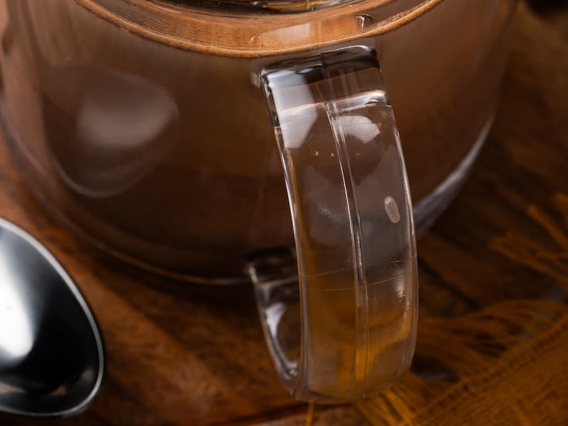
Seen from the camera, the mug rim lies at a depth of 12.0 in.
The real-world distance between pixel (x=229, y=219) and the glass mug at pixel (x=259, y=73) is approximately 1.6 in.
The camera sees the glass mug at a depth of 12.5 in.
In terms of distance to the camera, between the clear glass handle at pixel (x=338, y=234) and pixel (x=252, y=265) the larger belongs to pixel (x=252, y=265).
